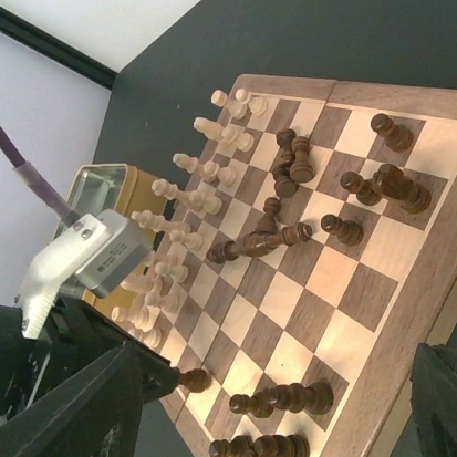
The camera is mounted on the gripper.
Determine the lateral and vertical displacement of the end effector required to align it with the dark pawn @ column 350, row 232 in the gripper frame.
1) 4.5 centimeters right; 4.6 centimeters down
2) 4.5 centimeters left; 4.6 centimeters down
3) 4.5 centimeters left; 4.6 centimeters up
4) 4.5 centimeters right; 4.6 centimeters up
1
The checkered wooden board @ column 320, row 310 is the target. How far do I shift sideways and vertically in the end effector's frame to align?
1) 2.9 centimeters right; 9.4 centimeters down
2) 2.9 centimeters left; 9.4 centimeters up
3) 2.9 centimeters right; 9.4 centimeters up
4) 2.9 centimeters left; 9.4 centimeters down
1
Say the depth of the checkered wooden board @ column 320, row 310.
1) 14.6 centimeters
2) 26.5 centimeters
2
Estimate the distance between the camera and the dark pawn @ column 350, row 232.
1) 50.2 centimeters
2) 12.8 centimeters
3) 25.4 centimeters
3
